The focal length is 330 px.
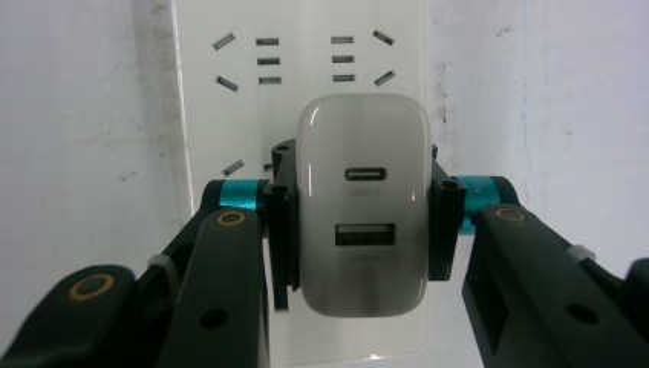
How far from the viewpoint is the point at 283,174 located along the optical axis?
0.302 ft

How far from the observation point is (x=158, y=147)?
14.1cm

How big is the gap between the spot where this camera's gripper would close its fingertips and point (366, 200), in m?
0.03

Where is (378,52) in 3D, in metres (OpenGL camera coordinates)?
(0.019, 0.045, -0.114)

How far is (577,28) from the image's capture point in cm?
14.8

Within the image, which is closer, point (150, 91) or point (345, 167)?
point (345, 167)

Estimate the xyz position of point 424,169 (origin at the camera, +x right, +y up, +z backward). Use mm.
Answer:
(26, 4, -86)

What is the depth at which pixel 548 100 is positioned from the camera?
0.496ft

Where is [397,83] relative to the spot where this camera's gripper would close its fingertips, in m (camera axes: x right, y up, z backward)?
(0.017, 0.041, -0.003)

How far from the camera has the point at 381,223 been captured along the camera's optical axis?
0.09 metres

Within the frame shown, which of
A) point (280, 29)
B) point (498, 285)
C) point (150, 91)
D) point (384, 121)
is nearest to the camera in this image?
point (498, 285)

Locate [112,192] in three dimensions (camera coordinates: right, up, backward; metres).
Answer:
(-0.090, -0.004, -0.141)

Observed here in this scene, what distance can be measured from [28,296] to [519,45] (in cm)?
24.2

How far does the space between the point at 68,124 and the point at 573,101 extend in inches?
8.74

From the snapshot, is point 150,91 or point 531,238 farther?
point 150,91

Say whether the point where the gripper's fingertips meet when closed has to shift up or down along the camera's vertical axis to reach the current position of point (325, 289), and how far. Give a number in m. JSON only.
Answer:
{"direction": "down", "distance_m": 0.022}

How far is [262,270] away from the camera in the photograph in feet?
0.21

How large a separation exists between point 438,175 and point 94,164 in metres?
0.14

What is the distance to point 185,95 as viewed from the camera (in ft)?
0.37

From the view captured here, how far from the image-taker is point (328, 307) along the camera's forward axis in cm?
9.1

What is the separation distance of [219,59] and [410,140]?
2.74 inches

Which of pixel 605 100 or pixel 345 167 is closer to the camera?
pixel 345 167

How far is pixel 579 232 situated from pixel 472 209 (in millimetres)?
112

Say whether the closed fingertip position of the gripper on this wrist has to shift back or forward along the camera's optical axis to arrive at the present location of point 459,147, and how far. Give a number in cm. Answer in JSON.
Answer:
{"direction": "forward", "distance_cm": 3.8}

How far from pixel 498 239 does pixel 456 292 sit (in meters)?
0.10

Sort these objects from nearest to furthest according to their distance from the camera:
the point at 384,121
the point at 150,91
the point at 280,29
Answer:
the point at 384,121, the point at 280,29, the point at 150,91

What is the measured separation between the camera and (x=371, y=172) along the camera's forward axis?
0.281ft
